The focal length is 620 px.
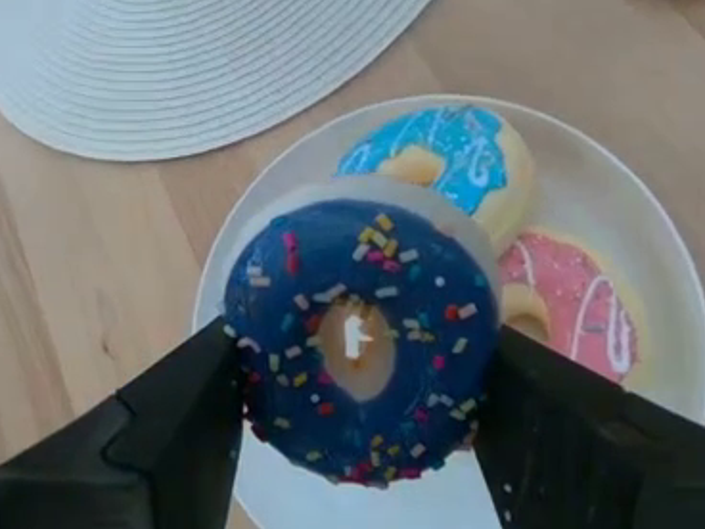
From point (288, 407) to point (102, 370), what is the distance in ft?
0.806

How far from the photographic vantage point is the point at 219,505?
0.084 metres

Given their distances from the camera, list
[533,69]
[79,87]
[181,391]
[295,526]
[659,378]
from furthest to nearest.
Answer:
[79,87]
[533,69]
[295,526]
[659,378]
[181,391]

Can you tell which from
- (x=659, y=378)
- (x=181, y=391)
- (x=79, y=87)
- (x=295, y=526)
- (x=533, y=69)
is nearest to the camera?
(x=181, y=391)

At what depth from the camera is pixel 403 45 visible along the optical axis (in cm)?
28.7

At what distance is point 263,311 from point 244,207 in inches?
7.63

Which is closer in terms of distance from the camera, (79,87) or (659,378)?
(659,378)

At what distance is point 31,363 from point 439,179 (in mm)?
240

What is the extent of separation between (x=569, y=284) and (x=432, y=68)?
0.120 m

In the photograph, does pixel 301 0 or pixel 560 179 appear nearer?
pixel 560 179

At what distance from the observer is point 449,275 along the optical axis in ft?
0.276

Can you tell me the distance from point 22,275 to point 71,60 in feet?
0.420

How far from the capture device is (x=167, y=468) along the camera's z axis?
60 mm

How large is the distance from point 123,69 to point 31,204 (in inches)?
3.66

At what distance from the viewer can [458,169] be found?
0.216 metres

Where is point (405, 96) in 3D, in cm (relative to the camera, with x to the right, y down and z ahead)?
(2.3, -7.7, 28.3)

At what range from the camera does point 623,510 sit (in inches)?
2.61

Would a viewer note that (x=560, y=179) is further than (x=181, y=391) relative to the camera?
Yes

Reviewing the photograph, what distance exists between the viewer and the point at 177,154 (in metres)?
0.313

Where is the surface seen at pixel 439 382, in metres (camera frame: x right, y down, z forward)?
(0.012, 0.016, 0.088)

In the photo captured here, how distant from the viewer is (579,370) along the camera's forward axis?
0.086 metres

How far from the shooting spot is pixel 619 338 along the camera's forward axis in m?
0.212

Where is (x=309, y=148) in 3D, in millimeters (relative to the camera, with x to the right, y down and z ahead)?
(-19, -51, 271)
